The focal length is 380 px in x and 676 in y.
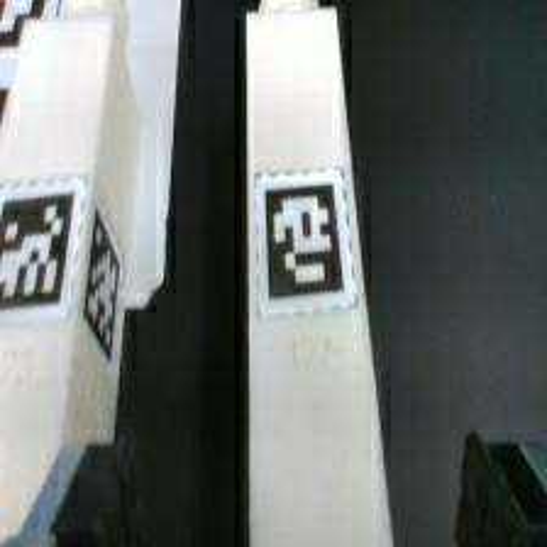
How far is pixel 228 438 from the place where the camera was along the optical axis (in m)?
0.119

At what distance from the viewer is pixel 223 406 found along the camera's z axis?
123 mm

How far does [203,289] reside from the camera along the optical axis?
13.5cm

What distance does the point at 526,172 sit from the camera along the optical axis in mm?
150

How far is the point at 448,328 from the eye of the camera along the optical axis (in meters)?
0.131

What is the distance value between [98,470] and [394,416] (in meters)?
0.085

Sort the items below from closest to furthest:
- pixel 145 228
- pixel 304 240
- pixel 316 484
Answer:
pixel 316 484
pixel 304 240
pixel 145 228

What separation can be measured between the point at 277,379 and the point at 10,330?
6.8cm

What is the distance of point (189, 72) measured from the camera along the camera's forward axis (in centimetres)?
16.5

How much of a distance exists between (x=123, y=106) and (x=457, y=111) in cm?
13.1

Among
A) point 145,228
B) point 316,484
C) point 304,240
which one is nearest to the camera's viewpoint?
point 316,484

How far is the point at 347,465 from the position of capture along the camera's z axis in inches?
3.46

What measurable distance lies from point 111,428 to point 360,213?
0.094 meters

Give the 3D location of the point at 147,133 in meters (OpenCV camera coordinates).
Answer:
(-0.052, -0.031, 0.155)

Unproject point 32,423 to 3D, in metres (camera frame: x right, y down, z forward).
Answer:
(-0.057, 0.020, 0.091)

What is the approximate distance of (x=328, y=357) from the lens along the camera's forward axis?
9.6cm

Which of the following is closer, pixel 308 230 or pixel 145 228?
pixel 308 230

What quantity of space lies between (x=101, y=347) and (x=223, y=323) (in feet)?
0.123

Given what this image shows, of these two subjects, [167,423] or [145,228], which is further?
[145,228]

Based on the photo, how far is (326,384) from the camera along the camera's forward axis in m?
0.094

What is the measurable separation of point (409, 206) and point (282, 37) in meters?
0.059

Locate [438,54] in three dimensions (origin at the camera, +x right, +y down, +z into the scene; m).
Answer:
(0.070, -0.052, 0.168)

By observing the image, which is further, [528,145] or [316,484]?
[528,145]
